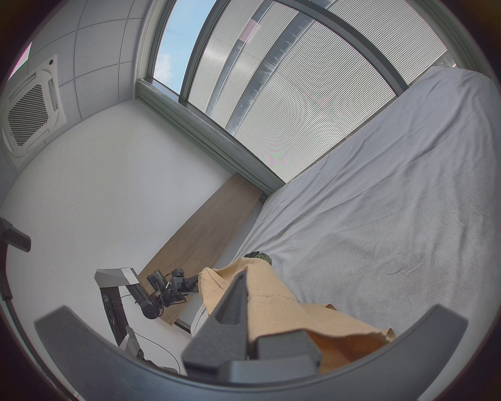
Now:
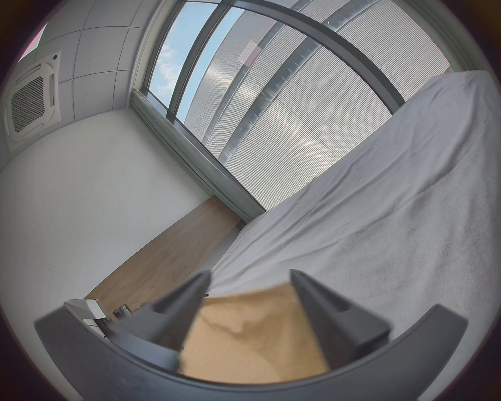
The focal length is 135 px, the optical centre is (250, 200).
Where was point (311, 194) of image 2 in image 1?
[332, 164]
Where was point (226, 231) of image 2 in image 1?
[252, 204]
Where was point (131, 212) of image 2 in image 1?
[164, 196]
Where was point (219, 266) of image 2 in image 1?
[255, 231]
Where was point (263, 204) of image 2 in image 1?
[280, 176]
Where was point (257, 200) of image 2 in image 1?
[275, 173]
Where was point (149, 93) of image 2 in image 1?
[154, 81]
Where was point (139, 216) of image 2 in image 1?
[172, 198]
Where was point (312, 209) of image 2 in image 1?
[336, 176]
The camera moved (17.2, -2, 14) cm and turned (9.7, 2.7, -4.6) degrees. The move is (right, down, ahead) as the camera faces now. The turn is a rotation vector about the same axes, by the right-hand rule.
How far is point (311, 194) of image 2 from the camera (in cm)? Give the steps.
Match in image 1: (332, 164)
Lens distortion: too large to triangulate
Depth by eye: about 66.9 cm
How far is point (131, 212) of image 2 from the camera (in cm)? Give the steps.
Match in image 1: (164, 196)
Lens distortion: too large to triangulate
Depth by eye: about 91.2 cm
